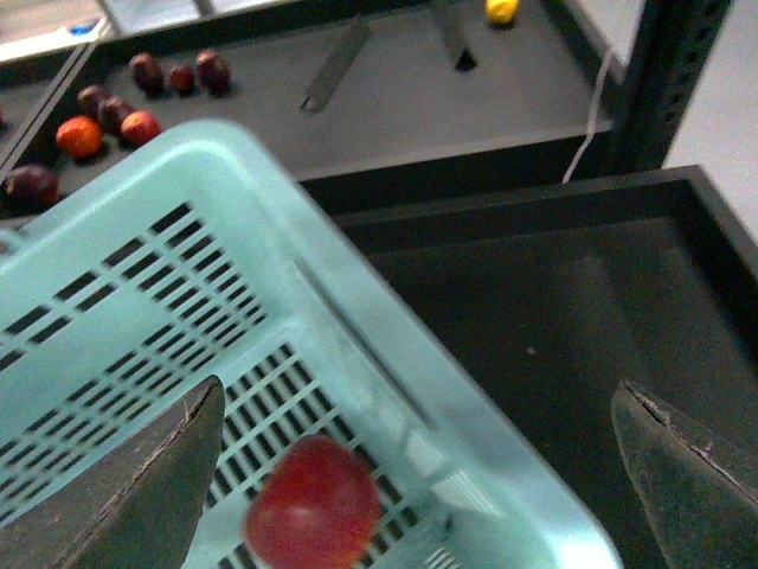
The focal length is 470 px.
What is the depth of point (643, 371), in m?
0.549
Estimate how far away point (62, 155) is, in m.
1.052
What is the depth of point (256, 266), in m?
0.315
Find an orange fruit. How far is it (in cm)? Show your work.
Pixel: (79, 135)
Edges: (60, 148), (100, 128)
Apparent size = √((100 - 60)² + (148 - 128)²) = 45 px
Real size ≈ 9.1 cm
Distance = focal length × real size / apparent size = 470 × 9.1 / 45 = 95.0 cm
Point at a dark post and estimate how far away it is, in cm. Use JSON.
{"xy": [669, 72], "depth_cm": 54.4}
